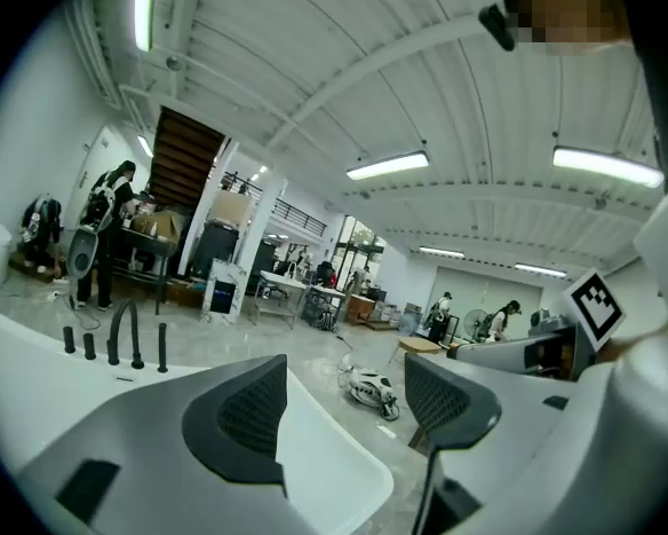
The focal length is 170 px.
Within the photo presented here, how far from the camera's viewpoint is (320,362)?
2.07 m

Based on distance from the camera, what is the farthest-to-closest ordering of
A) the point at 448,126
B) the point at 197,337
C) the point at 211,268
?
the point at 211,268 > the point at 197,337 > the point at 448,126

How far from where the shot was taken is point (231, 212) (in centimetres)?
368.3

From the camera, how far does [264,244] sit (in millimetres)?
3097

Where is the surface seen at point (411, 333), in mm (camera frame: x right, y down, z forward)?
(2457, 2125, 4984)

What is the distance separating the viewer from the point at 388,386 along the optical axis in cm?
142.1

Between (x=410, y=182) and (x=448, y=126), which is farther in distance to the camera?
(x=410, y=182)

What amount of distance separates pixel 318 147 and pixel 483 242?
3829 mm

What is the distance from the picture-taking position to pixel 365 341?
11.178 ft

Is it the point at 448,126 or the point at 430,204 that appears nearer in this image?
the point at 448,126

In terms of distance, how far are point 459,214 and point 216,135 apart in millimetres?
4594

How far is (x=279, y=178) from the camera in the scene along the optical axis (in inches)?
110.52

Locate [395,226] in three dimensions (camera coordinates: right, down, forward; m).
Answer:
(1.666, -1.146, 4.518)

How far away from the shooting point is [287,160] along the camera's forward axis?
2.81 m

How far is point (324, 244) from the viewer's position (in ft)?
18.52

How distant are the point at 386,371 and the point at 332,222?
16.017 ft

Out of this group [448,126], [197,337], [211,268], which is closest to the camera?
[448,126]

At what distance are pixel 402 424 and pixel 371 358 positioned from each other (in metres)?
1.49

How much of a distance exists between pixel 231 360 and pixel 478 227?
175.08 inches

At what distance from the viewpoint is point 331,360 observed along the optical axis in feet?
7.25

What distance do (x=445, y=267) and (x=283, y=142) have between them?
4.83 metres

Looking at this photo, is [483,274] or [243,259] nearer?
[243,259]

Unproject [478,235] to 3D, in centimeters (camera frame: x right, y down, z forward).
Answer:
(310.9, -73.4, 301.8)
